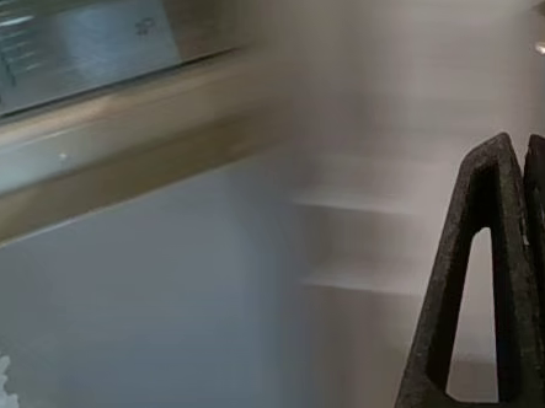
Input: the spot at pixel x=5, y=213 further than 0.9 meters from cam
Output: Nope.
Input: How far does the spot at pixel x=231, y=62 sit from the spot at pixel x=48, y=62?
Output: 0.148 meters.
Input: How far off is the spot at pixel x=231, y=62 from whoever took this picture?
Output: 0.735 meters.
